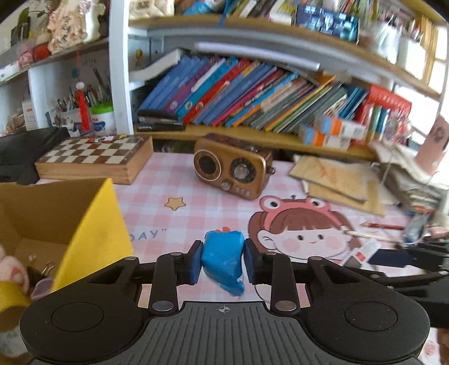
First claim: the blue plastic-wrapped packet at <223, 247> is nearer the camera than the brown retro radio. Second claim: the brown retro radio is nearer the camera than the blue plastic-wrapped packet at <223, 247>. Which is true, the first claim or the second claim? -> The first claim.
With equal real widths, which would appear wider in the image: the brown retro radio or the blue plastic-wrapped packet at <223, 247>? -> The blue plastic-wrapped packet.
